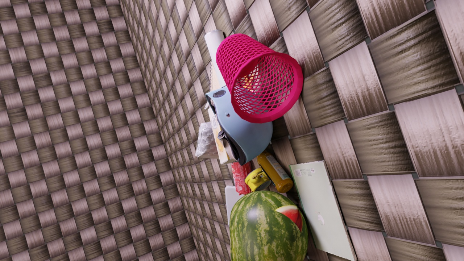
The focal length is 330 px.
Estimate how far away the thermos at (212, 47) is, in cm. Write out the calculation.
Opposite edges: (208, 31), (225, 85)
Actual size across the view ≈ 19.3 cm
Size in pixels = sqrt((225 - 208)^2 + (85 - 31)^2) = 57 px
Depth = focal length * actual size / size in pixels = 330 * 19.3 / 57 = 111.7 cm
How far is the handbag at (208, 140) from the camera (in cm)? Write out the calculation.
Opposite edges: (205, 122), (207, 158)
Actual size across the view ≈ 14.2 cm
Size in pixels = sqrt((207 - 205)^2 + (158 - 122)^2) = 36 px
Depth = focal length * actual size / size in pixels = 330 * 14.2 / 36 = 130.2 cm
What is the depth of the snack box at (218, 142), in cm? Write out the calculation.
Opposite edges: (208, 106), (233, 162)
Actual size across the view ≈ 21.4 cm
Size in pixels = sqrt((233 - 208)^2 + (162 - 106)^2) = 61 px
Depth = focal length * actual size / size in pixels = 330 * 21.4 / 61 = 115.8 cm
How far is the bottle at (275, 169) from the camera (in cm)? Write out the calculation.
Opposite edges: (260, 154), (289, 190)
Actual size across the view ≈ 14.5 cm
Size in pixels = sqrt((289 - 260)^2 + (190 - 154)^2) = 46 px
Depth = focal length * actual size / size in pixels = 330 * 14.5 / 46 = 104.0 cm
